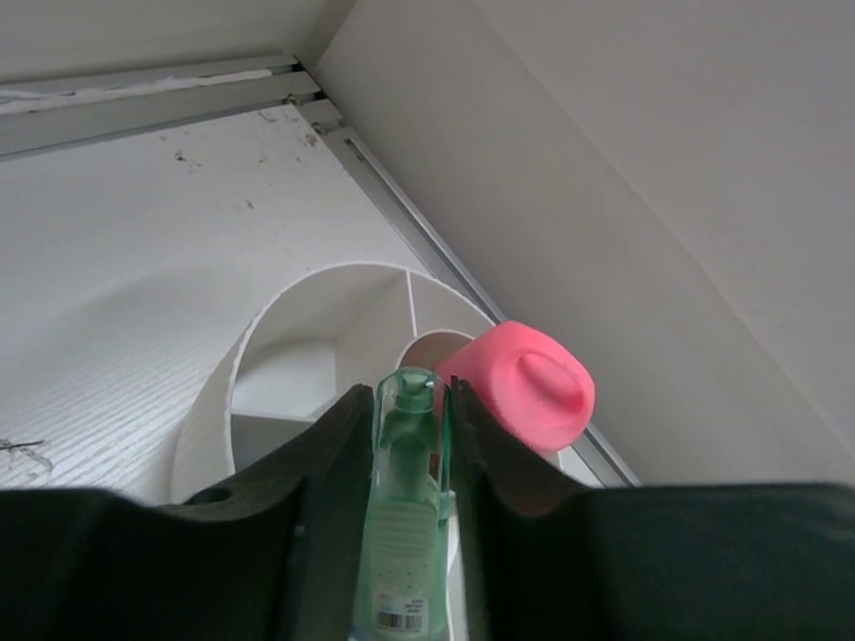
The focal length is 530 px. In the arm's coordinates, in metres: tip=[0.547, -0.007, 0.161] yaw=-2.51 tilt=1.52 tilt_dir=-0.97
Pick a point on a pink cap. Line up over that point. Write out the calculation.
Pink cap: at (528, 387)
Going straight down, the gripper lands at: (411, 392)
Offset right in the picture ≈ 0.028 m
Offset up in the picture ≈ 0.002 m
Picture right, in the arm's axes = (cos(yaw), sin(yaw)) = (cos(-2.51), sin(-2.51)) = (-0.807, -0.590)
Picture up, in the arm's axes = (-sin(yaw), cos(yaw)) = (0.590, -0.807)
Move = offset right × picture right + offset up × picture up = 0.028 × (-0.807, -0.590) + 0.002 × (0.590, -0.807) = (-0.021, -0.018) m
Target = tip + move = (0.547, -0.007) + (-0.021, -0.018) = (0.526, -0.025) m
Length of the move = √((-0.021)² + (-0.018)²) = 0.028 m
Lined up before the move (within 0.02 m)? 0.028 ≥ 0.02, so no
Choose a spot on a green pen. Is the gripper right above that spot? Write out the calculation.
Green pen: at (405, 534)
Going straight down, the gripper lands at: (411, 392)
Offset right in the picture ≈ -0.001 m
Offset up in the picture ≈ -0.039 m
Picture right, in the arm's axes = (cos(yaw), sin(yaw)) = (cos(-2.51), sin(-2.51)) = (-0.807, -0.590)
Picture up, in the arm's axes = (-sin(yaw), cos(yaw)) = (0.590, -0.807)
Move = offset right × picture right + offset up × picture up = -0.001 × (-0.807, -0.590) + (-0.039) × (0.590, -0.807) = (-0.022, 0.032) m
Target = tip + move = (0.547, -0.007) + (-0.022, 0.032) = (0.525, 0.025) m
Length of the move = √((-0.022)² + 0.032²) = 0.039 m
Lined up (within 0.02 m)? 0.039 ≥ 0.02, so no
